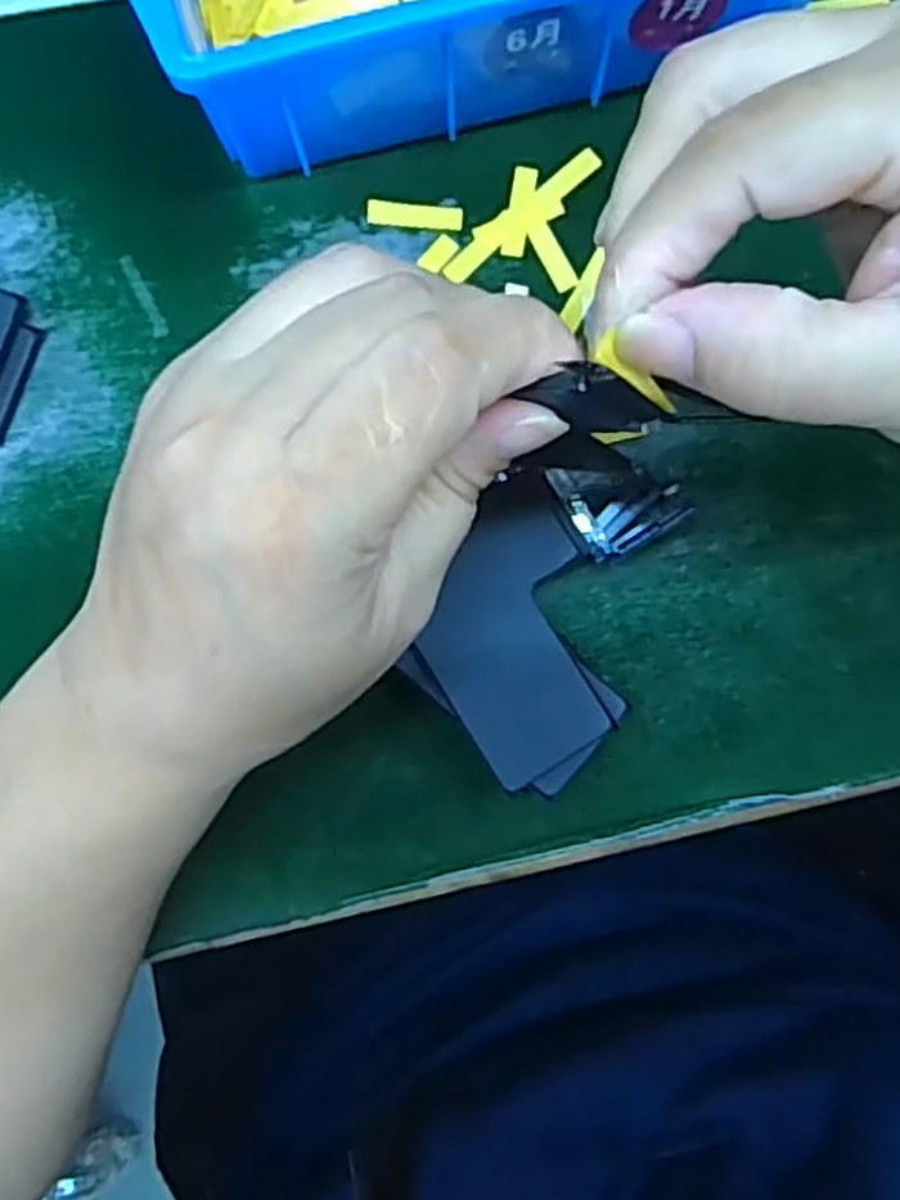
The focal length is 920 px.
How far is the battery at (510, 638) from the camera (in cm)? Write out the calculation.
Edge pixels: (484, 496), (565, 783)
Physical size ≈ 8.5 cm
Apparent size = √((565 − 484)² + (783 − 496)²) = 298 px
Distance = focal length × physical size ÷ apparent size = 920 × 8.5 ÷ 298 = 26.2 cm
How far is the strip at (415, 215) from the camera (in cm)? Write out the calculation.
Edge pixels: (365, 211), (463, 220)
Physical size ≈ 3.1 cm
Apparent size = √((463 − 365)² + (220 − 211)²) = 98 px
Distance = focal length × physical size ÷ apparent size = 920 × 3.1 ÷ 98 = 29.1 cm
